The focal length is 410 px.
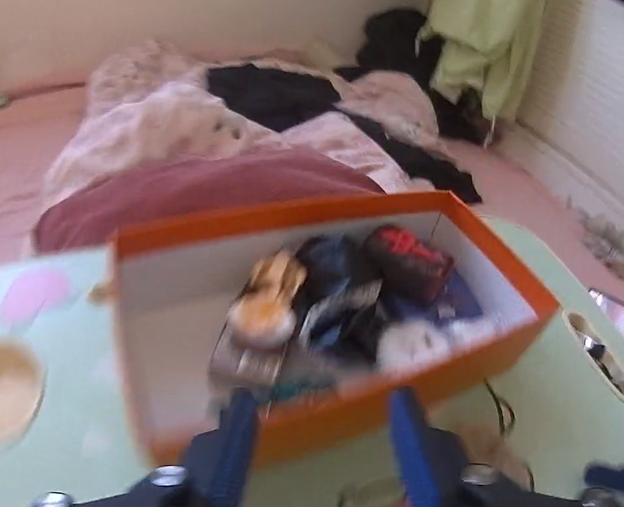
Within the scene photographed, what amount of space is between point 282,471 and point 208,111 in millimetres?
509

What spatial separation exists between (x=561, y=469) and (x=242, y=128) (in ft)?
1.90

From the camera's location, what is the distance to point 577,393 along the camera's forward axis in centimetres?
24.0

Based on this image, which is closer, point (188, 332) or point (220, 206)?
point (188, 332)

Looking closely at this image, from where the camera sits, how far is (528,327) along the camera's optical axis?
0.20 m

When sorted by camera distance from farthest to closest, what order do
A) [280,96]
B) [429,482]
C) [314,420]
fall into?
1. [280,96]
2. [314,420]
3. [429,482]

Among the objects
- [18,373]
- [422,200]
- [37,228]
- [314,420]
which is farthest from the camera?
[37,228]

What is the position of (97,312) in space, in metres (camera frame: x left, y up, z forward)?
(0.143, -0.037, 0.240)

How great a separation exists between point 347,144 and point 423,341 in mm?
487

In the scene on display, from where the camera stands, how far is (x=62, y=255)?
27.5 cm

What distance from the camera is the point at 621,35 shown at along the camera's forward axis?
2.041ft

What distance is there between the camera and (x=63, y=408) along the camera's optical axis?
7.28 inches

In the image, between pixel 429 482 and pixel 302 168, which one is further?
pixel 302 168

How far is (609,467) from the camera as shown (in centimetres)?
17.4

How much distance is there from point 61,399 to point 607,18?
1.15 m

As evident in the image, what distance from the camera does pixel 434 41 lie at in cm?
100.9

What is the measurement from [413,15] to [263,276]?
126.3 cm

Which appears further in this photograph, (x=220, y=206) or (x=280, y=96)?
(x=280, y=96)

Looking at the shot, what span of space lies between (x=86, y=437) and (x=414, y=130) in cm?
80.6

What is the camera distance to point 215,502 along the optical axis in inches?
2.70

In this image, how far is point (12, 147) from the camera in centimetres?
75.8

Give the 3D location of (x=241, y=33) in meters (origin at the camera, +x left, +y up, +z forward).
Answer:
(0.224, 0.699, 1.129)

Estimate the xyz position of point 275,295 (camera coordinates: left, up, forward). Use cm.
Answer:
(2.1, -2.4, 22.7)
